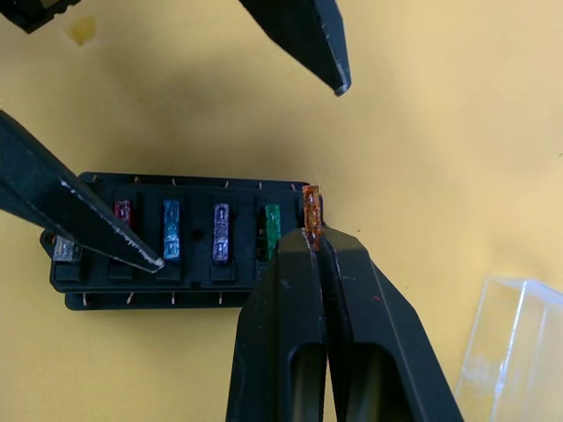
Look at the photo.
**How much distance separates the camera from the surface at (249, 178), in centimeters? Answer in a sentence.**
That's 15.3cm.

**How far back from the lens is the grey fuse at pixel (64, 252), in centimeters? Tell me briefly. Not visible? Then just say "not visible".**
Estimated at 10.8cm.

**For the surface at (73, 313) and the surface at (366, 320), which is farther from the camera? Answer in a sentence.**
The farther one is the surface at (73, 313).

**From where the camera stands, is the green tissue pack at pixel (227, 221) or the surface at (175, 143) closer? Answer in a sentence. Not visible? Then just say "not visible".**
not visible

